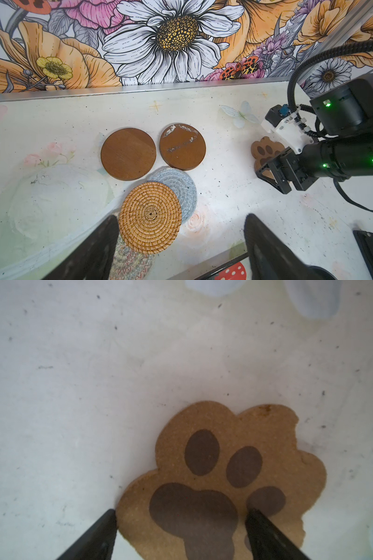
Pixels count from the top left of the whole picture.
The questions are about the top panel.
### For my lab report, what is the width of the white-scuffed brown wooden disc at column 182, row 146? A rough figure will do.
My estimate is 11 centimeters.

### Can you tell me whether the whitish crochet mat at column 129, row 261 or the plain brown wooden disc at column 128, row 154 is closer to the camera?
Going with the whitish crochet mat.

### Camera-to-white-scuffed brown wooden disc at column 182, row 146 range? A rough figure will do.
Close to 36 centimeters.

